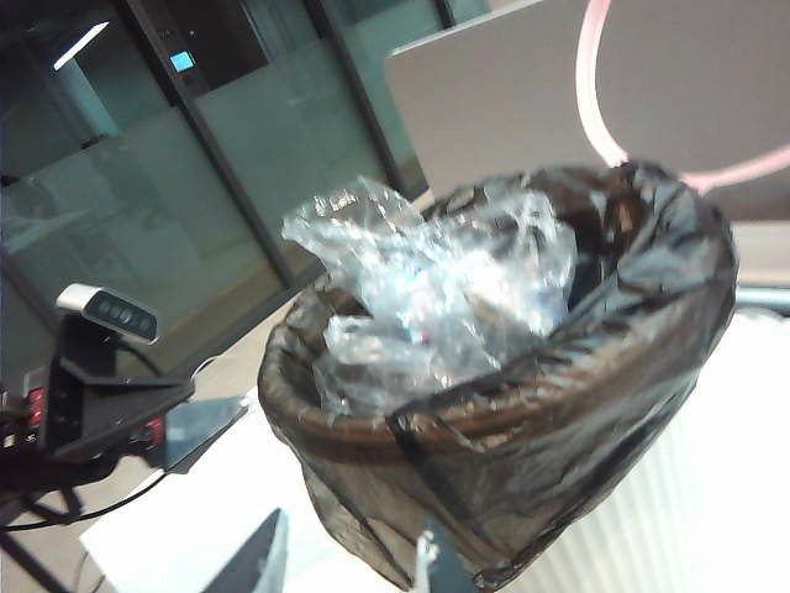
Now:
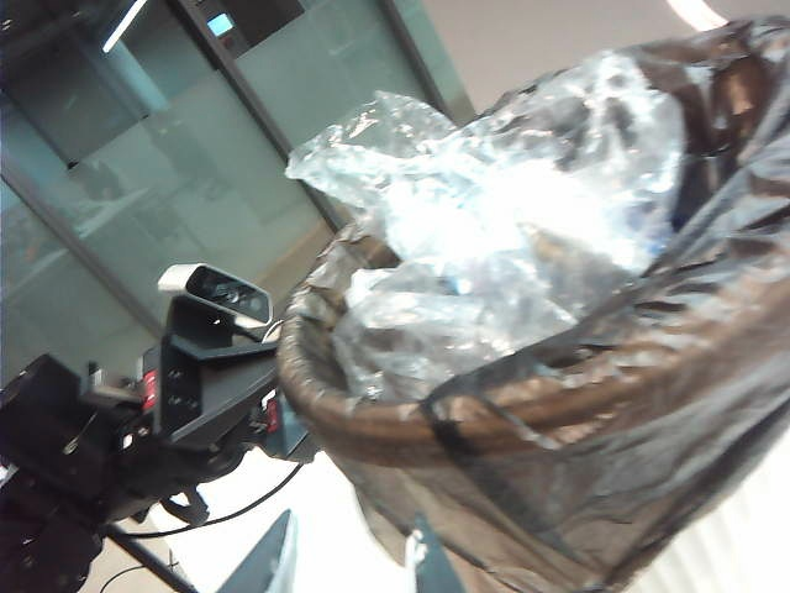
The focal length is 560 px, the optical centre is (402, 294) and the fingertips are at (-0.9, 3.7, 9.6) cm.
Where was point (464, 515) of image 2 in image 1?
[411, 505]
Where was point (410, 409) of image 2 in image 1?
[379, 422]
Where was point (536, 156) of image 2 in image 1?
[480, 247]
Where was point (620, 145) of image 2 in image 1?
[535, 252]
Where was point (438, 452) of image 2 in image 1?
[398, 454]
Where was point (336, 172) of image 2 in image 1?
[323, 238]
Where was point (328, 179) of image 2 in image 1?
[314, 241]
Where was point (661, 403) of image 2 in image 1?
[552, 422]
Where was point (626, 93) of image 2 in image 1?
[540, 222]
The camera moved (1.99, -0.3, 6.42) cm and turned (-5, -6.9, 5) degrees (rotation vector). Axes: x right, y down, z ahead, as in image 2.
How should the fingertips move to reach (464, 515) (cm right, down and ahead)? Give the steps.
Same point in image 1: (411, 505)
Lens distortion: small
Without the rotation = (411, 505) rotated by (5, 6.9, -5) degrees = (494, 448)
Shift in y = 448 - 515 = -67 px
Pixels from centre = 448 - 294 = 154 px
Depth = (focal length · move down - pixels from centre · move ahead) / shift = (560 · (-0.3) - 154 · 6.42) / (-67) = (-168 - 988.68) / (-67) = -1156.68 / (-67) = 17.3 cm
Right of the camera = (x - centre x) · depth / focal length = (464 - 402) · 17.3 / 560 = 1.9 cm
Down from the camera = (y - centre y) · depth / focal length = (515 - 294) · 17.3 / 560 = 6.8 cm
From the fingertips = (right, down, depth) - fingertips = (1.9, 6.8, 17.3) - (-0.9, 3.7, 9.6) = (2.8, 3.1, 7.7) cm
If I closed now, would that point be between the fingertips? no
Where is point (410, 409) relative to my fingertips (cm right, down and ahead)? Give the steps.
Same point in image 1: (379, 422)
Lens distortion: small
Without the rotation = (379, 422) rotated by (5, 6.9, -5) degrees = (455, 370)
Shift in x = 455 - 410 = 45 px
Pixels from centre = 455 - 402 = 53 px
Depth = (focal length · move right - pixels from centre · move ahead) / shift = (560 · 1.99 - 53 · 6.42) / 45 = (1114.4 - 340.26) / 45 = 774.14 / 45 = 17.2 cm
Right of the camera = (x - centre x) · depth / focal length = (410 - 402) · 17.2 / 560 = 0.2 cm
Down from the camera = (y - centre y) · depth / focal length = (409 - 294) · 17.2 / 560 = 3.5 cm
From the fingertips = (right, down, depth) - fingertips = (0.2, 3.5, 17.2) - (-0.9, 3.7, 9.6) = (1.1, -0.2, 7.6) cm
If I closed now, would that point be between the fingertips? no
